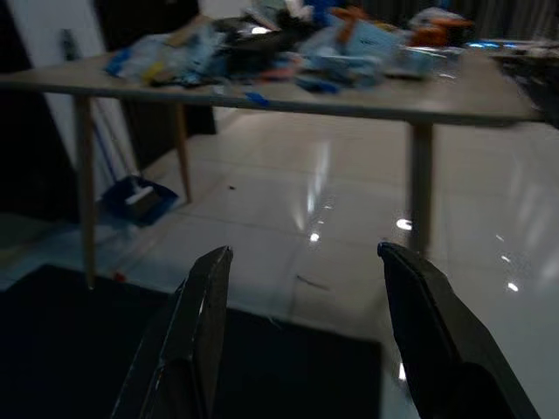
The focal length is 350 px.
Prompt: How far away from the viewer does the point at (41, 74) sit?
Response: About 0.879 m from the camera.

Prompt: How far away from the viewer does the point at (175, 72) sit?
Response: About 0.731 m from the camera.

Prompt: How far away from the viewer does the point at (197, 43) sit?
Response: About 0.747 m from the camera.

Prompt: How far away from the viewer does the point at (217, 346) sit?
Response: About 0.089 m from the camera.

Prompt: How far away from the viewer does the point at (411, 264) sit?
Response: About 0.091 m from the camera.

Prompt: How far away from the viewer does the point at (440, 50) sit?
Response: About 0.645 m from the camera.

